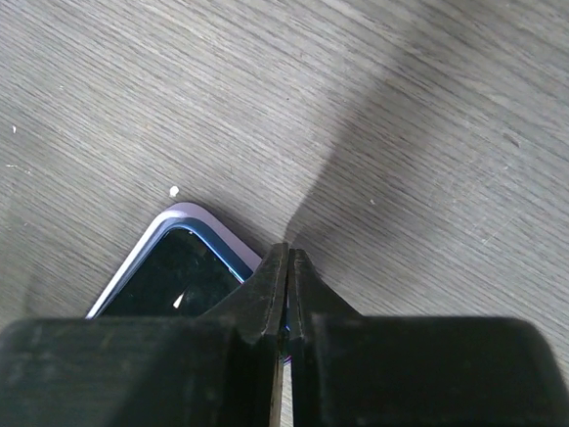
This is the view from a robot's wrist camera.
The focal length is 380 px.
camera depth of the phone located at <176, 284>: 16.2 centimeters
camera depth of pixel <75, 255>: 19.3 centimeters
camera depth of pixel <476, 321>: 3.4 centimeters
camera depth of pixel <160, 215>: 16.3 centimeters
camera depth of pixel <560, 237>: 12.6 centimeters
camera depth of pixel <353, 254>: 15.0 centimeters
